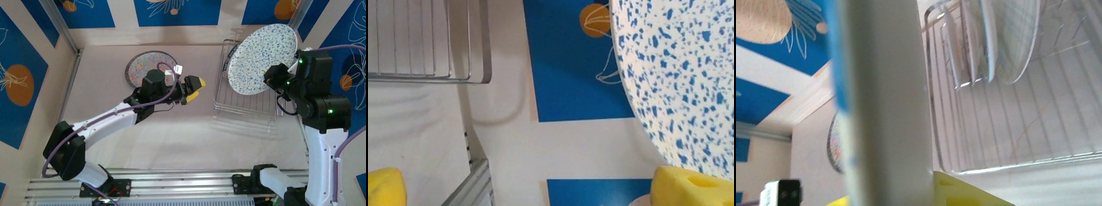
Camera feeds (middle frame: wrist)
Measured at the fingertips, my distance to the speckled plate located at 705,20 is 7.4in.
